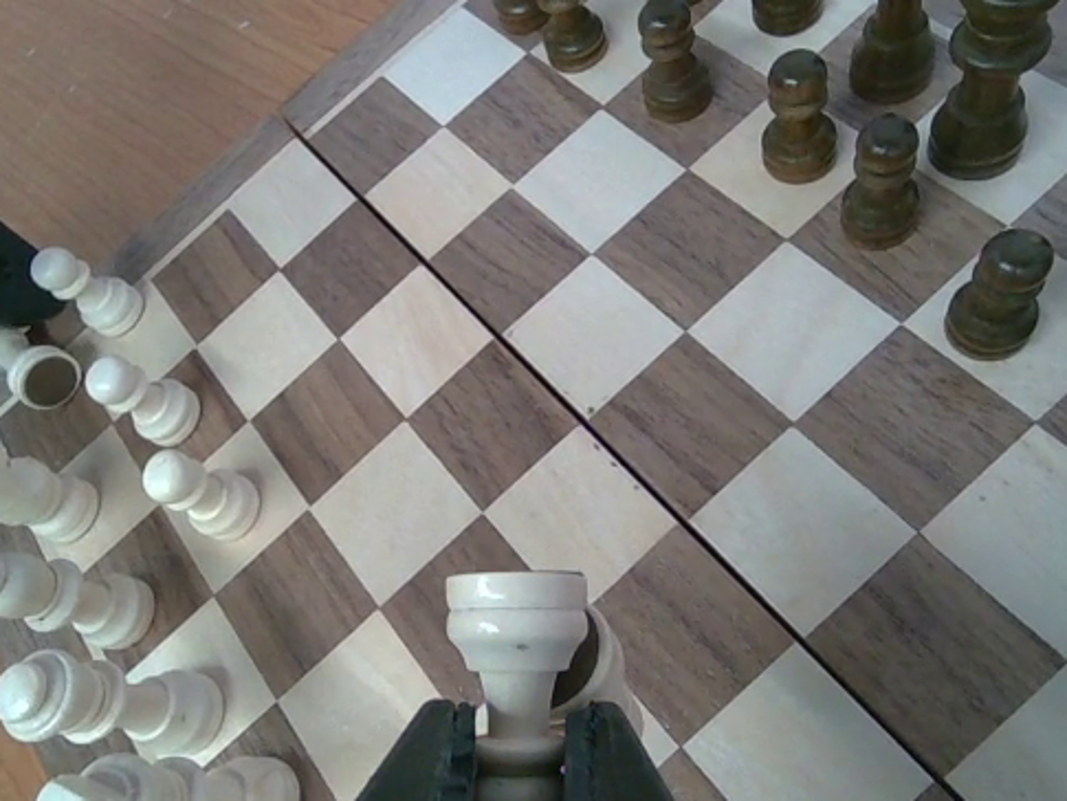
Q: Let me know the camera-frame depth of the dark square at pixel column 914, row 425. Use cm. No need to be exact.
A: 16 cm
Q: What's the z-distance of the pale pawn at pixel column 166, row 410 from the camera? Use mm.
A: 209 mm
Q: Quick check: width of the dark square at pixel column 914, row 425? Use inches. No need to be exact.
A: 1 in
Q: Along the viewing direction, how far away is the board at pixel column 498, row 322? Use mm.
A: 199 mm
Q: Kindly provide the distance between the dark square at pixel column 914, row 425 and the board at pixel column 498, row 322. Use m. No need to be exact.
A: 0.09 m
